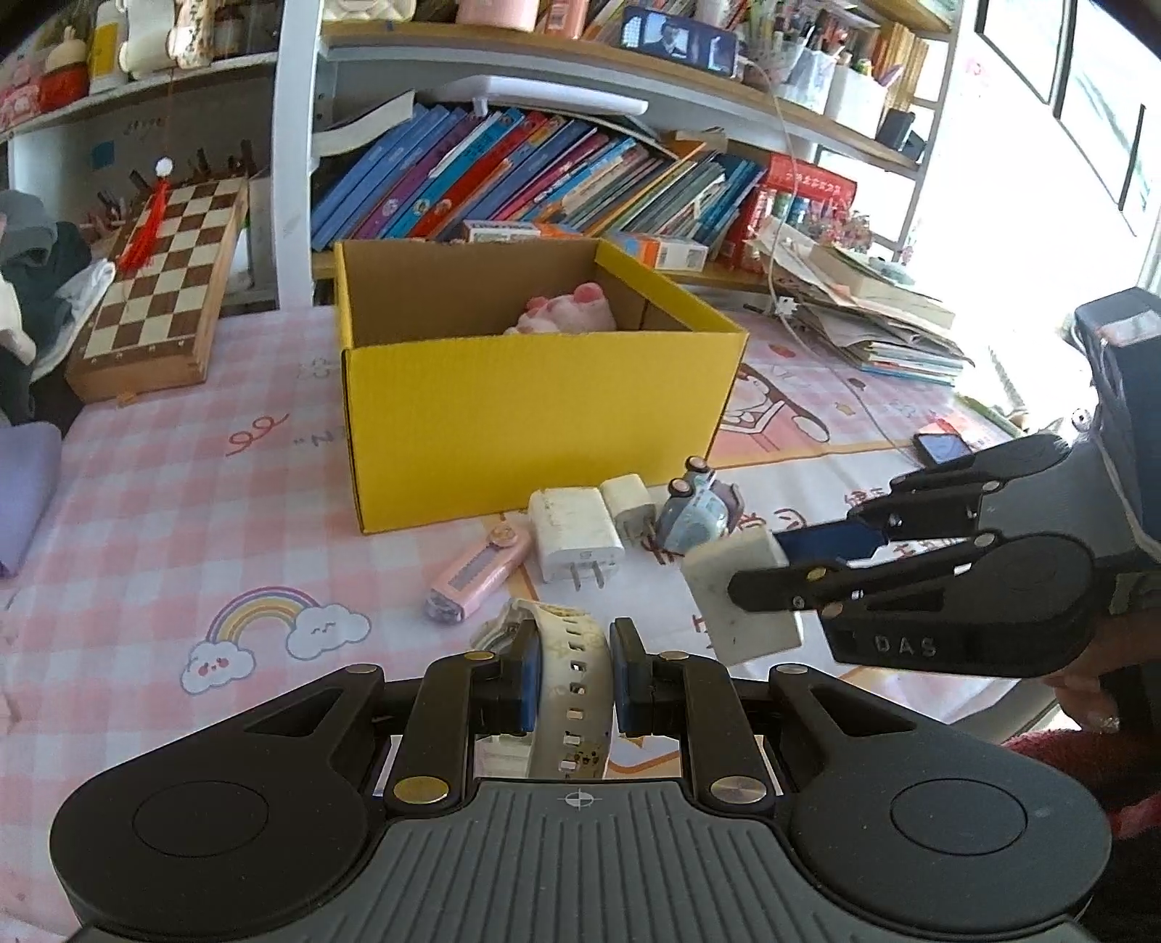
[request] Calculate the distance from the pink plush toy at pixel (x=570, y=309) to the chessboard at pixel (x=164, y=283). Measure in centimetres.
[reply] I get 39.1 cm.
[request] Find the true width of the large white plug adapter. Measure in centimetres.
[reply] 4.5 cm or so.
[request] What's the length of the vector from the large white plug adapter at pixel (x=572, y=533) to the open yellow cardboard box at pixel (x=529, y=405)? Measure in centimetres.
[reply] Roughly 7.3 cm.
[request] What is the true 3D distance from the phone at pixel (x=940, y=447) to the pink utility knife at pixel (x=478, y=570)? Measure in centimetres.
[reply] Estimated: 50.9 cm.
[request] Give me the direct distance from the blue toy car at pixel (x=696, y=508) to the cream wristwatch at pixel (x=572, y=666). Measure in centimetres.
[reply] 20.6 cm or so.
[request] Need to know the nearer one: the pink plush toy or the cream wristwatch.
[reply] the cream wristwatch
